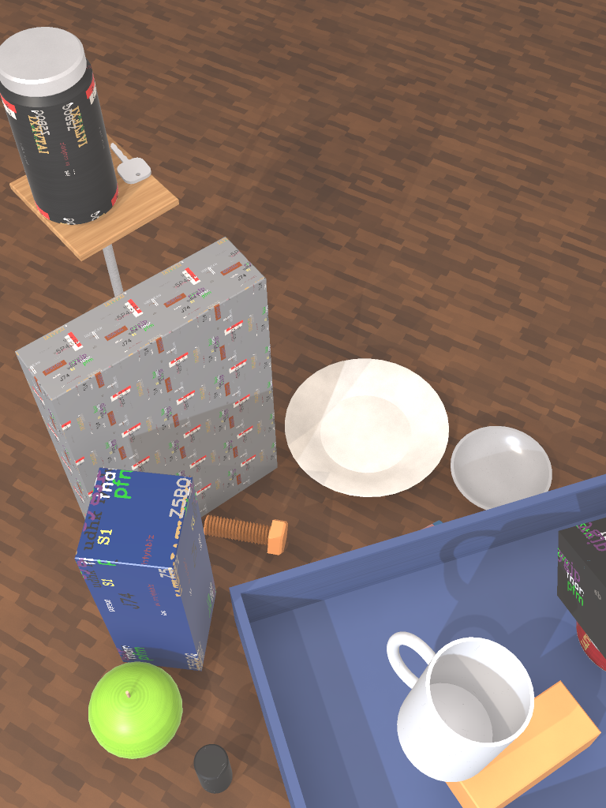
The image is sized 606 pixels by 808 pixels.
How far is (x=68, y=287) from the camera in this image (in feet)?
3.73

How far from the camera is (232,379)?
832mm

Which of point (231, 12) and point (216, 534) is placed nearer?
point (216, 534)

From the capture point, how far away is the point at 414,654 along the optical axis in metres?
0.89

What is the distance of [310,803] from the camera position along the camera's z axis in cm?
82.1

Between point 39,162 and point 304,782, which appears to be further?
point 304,782

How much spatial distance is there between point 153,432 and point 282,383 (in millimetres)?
271

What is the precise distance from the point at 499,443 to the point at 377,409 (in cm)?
13.0

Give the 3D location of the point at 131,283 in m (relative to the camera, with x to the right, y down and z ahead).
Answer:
(-0.196, -0.137, 1.138)

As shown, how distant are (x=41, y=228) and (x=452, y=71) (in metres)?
0.58

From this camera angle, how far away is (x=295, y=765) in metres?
0.84

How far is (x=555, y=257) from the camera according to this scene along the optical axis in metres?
1.15

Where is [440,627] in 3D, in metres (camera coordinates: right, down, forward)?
(0.125, 0.203, 0.904)

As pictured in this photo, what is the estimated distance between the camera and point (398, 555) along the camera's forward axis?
889mm

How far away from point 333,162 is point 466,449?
0.45 meters

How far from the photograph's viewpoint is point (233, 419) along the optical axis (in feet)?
2.88

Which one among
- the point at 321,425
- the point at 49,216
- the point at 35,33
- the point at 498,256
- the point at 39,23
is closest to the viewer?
the point at 35,33
